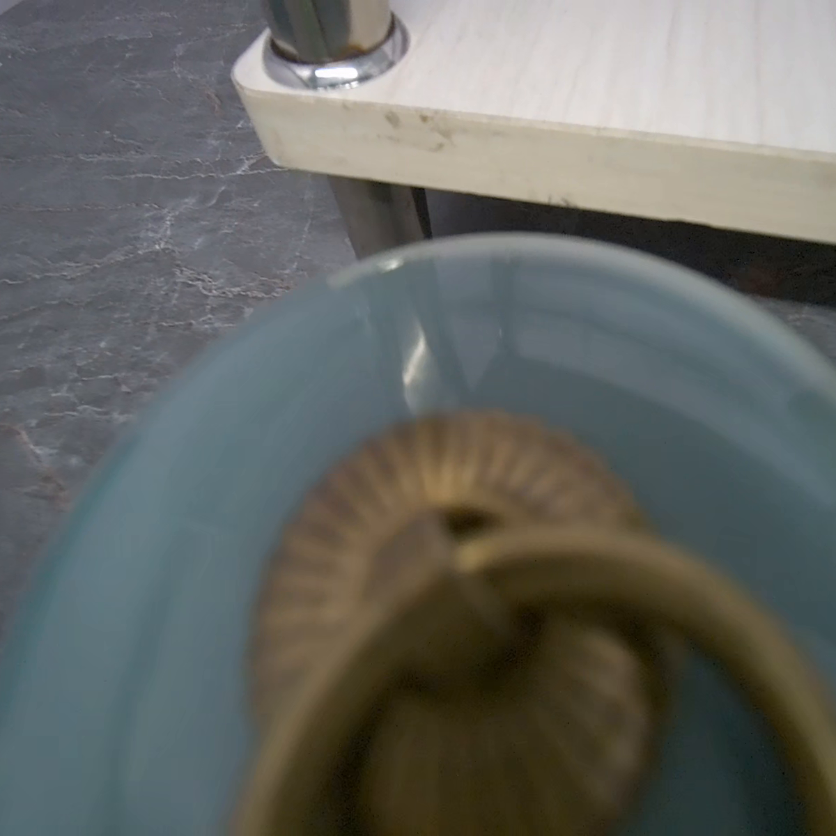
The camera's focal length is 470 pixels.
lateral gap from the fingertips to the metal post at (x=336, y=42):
3 centimeters left.
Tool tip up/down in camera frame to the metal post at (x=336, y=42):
Up.
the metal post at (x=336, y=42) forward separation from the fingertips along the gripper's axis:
5 centimeters.
